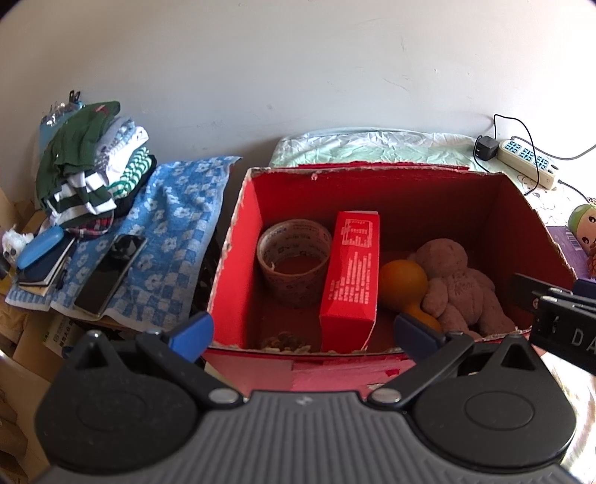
Work out how far pixel <80, 262> is from the camera's viewpoint. Reply in plain English.
Pixel <80, 262> appears at a camera distance of 0.408 meters.
Work out how far pixel <292, 209> is from the camera's viewpoint. Reply in plain English.
Pixel <292, 209> appears at a camera distance of 0.306 meters.
Work out how far pixel <126, 136> is from the camera's viewpoint. Reply in plain English.
Pixel <126, 136> appears at a camera distance of 0.470 meters.
Work out how far pixel <267, 314> is from the camera's viewpoint. Reply in plain English.
Pixel <267, 314> appears at a camera distance of 0.300 meters.
Work out how far pixel <315, 249> is from the camera's viewpoint. Reply in plain English.
Pixel <315, 249> appears at a camera distance of 0.338 meters.
Work out how far pixel <175, 276> is from the camera's viewpoint. Reply in plain English.
Pixel <175, 276> appears at a camera distance of 0.369 meters.
